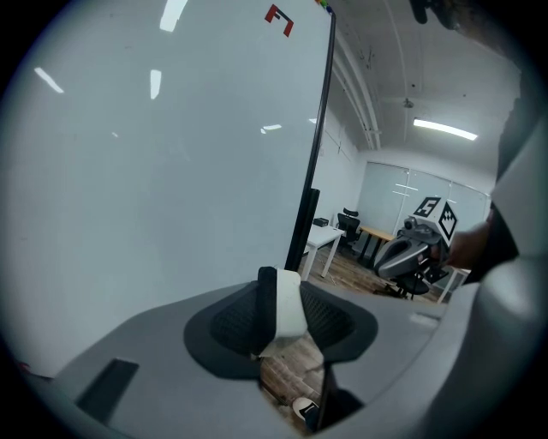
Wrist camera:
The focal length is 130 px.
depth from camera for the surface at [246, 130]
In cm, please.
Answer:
Approx. 11.5 centimetres.
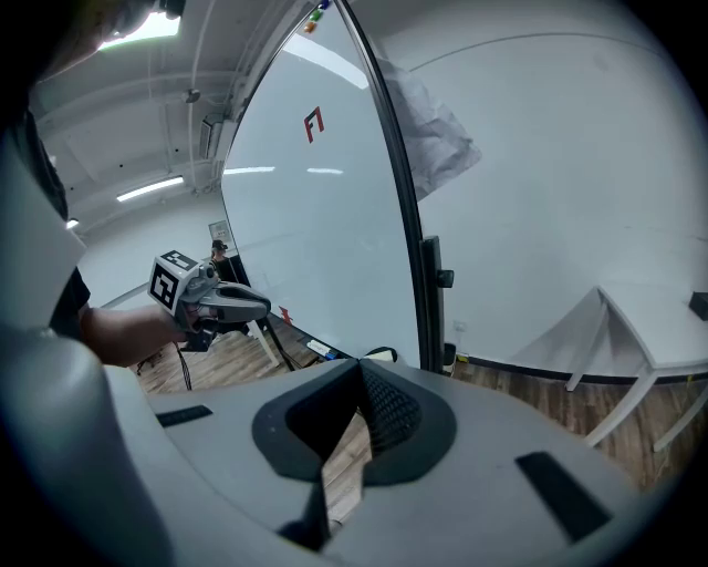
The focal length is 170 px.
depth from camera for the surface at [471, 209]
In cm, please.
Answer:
Approx. 79.3 centimetres.
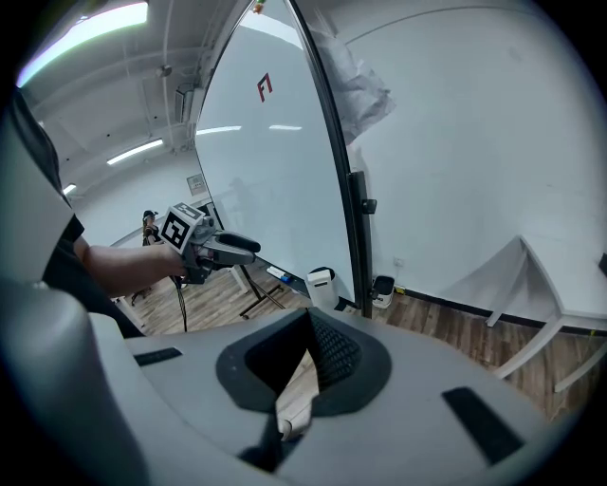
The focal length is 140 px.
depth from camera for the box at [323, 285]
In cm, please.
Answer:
Approx. 33.2 centimetres.
